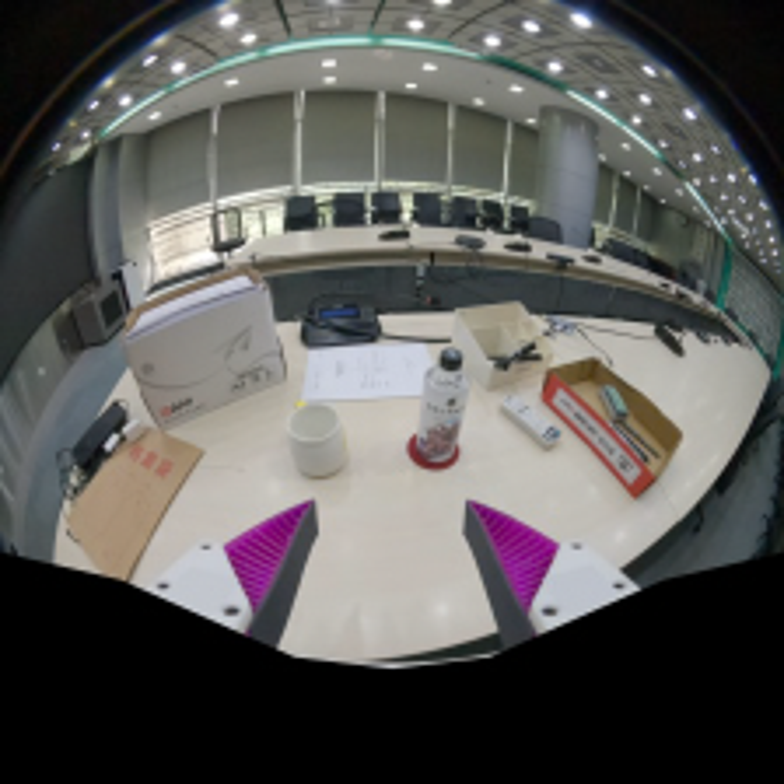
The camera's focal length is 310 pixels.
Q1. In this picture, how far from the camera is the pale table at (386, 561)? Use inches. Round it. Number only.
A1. 14

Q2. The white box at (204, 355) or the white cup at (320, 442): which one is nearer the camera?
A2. white cup

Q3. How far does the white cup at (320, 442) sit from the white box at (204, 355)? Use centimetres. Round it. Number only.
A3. 30

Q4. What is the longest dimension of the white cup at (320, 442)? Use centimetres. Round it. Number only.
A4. 12

